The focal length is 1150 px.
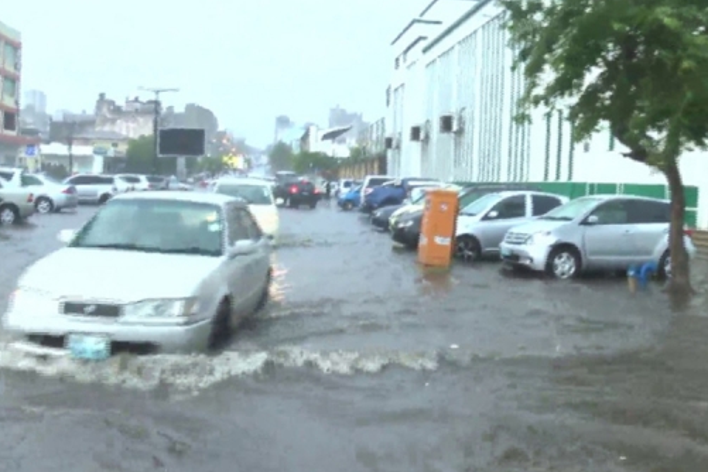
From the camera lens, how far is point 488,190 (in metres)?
25.4

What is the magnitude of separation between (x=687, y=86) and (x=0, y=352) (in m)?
8.37

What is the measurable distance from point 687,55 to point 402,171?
66.5 m

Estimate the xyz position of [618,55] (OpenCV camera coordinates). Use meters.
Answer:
(3.33, -2.27, 14.51)

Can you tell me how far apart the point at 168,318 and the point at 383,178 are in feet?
131

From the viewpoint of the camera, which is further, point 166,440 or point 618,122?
point 618,122

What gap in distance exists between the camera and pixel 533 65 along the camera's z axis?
1502cm

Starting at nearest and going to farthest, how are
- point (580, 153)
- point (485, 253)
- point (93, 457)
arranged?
point (93, 457) → point (485, 253) → point (580, 153)

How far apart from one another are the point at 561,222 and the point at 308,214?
28858 millimetres

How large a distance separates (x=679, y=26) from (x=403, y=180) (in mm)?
29638

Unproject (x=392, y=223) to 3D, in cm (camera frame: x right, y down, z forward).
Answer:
(92, -29, 2755)

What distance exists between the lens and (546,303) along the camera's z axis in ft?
51.4

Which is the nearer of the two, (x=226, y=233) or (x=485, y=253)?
(x=226, y=233)

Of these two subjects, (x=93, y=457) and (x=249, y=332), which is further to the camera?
(x=249, y=332)

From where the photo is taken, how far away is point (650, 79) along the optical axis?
557 inches

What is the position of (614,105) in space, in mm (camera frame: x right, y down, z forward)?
(3321, -1669, 14705)

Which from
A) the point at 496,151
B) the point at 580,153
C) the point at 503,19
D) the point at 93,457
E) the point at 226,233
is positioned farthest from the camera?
the point at 496,151

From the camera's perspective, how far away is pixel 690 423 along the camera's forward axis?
8.40m

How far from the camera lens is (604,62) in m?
14.6

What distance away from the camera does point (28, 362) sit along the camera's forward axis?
30.4ft

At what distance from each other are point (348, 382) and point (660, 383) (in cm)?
271

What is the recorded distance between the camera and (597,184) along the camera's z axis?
3305 cm

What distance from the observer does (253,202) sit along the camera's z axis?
2326 cm
